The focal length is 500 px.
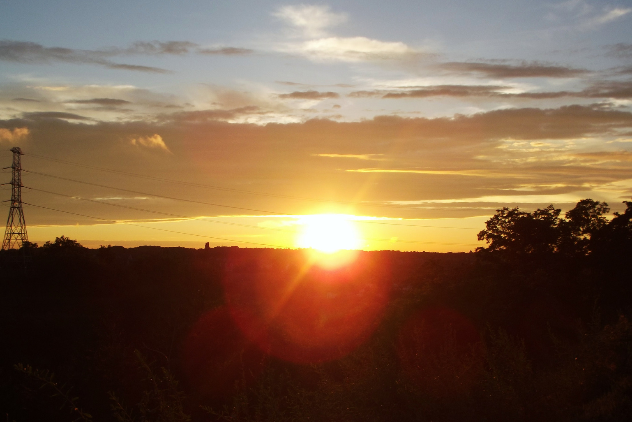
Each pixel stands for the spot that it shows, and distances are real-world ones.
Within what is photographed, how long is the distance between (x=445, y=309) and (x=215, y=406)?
15.4m

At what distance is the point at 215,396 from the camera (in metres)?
24.4

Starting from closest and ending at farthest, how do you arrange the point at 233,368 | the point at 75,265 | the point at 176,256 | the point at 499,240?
the point at 233,368
the point at 499,240
the point at 75,265
the point at 176,256

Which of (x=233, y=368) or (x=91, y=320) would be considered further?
(x=91, y=320)

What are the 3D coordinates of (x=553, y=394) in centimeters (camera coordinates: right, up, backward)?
(417, -321, -883)

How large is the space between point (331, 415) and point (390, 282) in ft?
140

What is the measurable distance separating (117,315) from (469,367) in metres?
34.1

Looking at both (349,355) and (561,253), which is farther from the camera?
(561,253)

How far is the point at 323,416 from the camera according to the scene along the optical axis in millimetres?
7702

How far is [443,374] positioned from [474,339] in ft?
66.7

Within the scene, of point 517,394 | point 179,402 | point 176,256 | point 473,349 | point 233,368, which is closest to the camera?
point 179,402

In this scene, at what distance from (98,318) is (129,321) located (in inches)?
87.8

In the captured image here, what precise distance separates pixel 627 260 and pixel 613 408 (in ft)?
79.1

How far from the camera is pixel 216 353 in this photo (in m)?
31.8

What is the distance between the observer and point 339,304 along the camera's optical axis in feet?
149

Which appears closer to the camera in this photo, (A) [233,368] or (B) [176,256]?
(A) [233,368]

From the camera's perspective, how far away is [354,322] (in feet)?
113

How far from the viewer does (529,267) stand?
102 feet

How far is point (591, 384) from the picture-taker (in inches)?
403

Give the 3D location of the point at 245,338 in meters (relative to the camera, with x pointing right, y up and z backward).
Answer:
(-4.60, -8.33, -32.94)

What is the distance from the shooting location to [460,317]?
30.0 m

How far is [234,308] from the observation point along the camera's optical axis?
36254 mm

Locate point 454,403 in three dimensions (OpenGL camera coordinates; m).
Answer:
(2.27, -3.16, -8.28)
